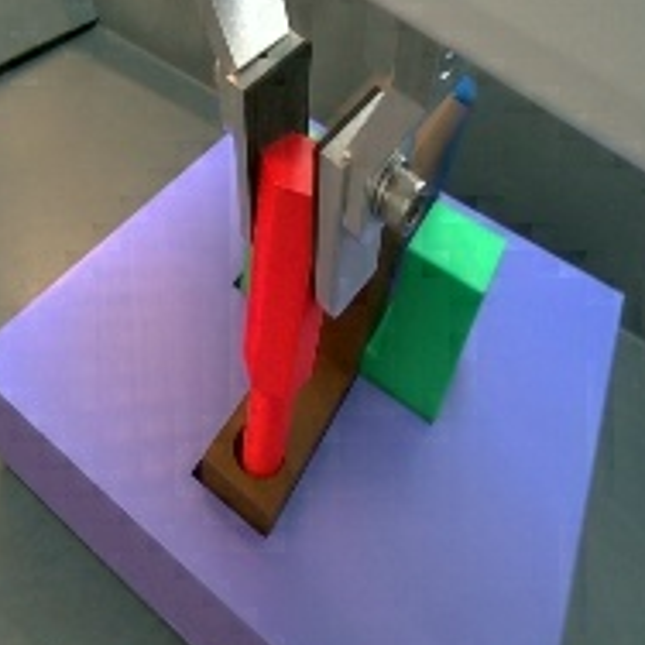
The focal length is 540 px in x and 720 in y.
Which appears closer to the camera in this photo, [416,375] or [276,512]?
[276,512]

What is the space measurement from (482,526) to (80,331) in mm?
174

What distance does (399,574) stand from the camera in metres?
0.188

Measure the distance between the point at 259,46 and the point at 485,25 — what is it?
7.0 centimetres

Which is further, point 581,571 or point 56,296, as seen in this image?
point 581,571

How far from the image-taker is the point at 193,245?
0.266 m

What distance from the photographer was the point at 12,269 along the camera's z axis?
1.009 feet

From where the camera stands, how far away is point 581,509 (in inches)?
8.62

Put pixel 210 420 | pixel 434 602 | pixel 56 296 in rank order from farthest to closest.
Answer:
pixel 56 296
pixel 210 420
pixel 434 602

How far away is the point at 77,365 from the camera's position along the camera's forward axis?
211mm

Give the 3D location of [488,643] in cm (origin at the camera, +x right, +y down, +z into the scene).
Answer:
(5.6, 8.1, 18.0)

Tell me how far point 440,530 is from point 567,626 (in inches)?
3.77

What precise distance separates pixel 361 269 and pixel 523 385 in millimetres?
142

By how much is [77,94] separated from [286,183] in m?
0.370

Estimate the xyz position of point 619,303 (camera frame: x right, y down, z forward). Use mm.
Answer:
(158, -7, 300)

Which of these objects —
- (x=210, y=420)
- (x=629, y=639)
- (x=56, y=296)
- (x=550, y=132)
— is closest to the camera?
(x=210, y=420)

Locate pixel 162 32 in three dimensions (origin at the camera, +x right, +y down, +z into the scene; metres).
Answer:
(-0.140, -0.191, 0.468)

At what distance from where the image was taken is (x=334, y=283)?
0.135 meters

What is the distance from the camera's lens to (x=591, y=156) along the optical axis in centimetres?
36.0

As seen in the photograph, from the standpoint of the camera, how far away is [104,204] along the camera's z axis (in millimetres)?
355

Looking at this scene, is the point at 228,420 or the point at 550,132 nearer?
the point at 228,420

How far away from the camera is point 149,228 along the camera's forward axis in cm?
26.6

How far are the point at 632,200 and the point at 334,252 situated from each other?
0.990ft
